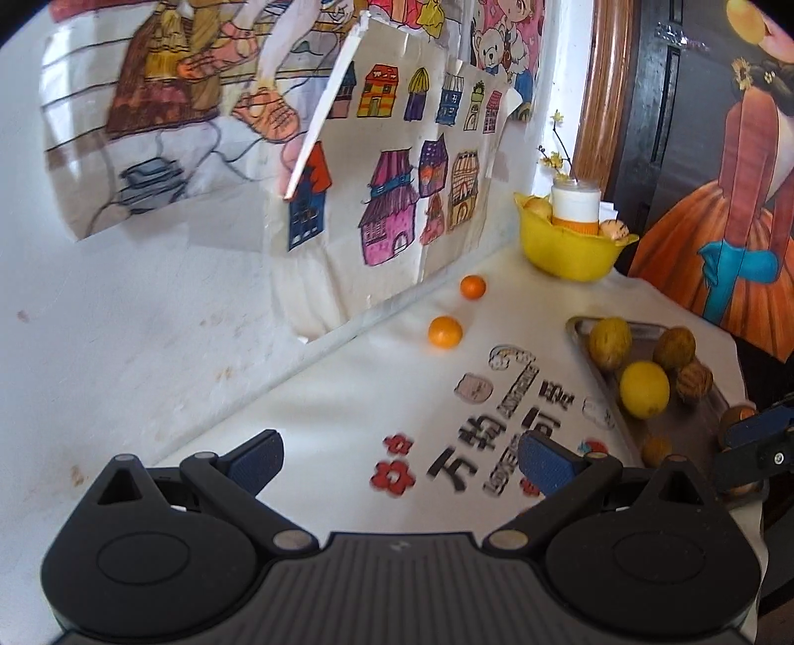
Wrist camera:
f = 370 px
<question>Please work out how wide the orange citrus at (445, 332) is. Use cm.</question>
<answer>Somewhere near 3.6 cm.</answer>
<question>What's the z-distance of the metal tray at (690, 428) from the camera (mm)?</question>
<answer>Its depth is about 308 mm.</answer>
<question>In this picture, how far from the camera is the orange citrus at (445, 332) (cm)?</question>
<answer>Roughly 37.1 cm.</answer>
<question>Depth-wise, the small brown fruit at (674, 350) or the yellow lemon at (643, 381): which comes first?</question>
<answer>The closer one is the yellow lemon.</answer>
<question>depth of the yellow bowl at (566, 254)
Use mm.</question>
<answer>Somewhere near 508 mm.</answer>
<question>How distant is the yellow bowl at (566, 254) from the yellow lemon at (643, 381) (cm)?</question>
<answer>It comes to 26.9 cm.</answer>
